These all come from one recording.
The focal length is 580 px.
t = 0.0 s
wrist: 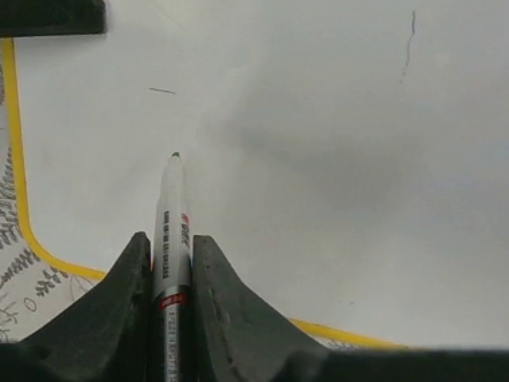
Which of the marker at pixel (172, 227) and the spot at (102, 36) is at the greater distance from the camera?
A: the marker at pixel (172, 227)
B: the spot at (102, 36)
B

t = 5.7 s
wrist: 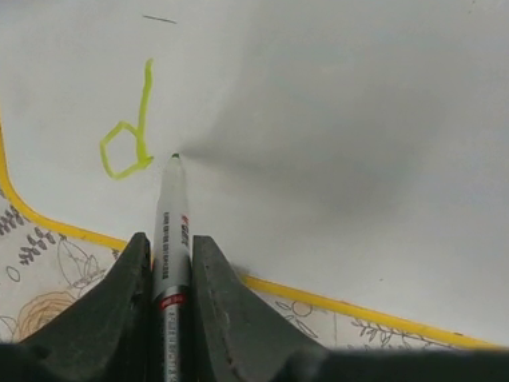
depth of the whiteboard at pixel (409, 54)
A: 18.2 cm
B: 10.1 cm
A

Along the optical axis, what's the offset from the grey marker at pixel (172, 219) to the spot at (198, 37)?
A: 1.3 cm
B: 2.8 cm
B

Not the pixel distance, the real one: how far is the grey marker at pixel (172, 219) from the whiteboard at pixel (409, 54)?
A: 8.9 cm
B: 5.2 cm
A

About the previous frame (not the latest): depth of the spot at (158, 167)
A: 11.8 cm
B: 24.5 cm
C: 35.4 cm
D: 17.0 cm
B

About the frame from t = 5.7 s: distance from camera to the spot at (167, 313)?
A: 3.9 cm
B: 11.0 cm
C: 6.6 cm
B

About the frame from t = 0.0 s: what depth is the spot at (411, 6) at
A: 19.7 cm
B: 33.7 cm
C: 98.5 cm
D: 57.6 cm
A

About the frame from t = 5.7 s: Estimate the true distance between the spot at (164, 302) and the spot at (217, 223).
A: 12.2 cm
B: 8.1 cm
A

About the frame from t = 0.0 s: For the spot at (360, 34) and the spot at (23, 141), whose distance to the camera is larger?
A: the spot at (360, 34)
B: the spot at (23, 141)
B

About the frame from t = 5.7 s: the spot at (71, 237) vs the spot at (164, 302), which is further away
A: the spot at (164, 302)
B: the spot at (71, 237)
B

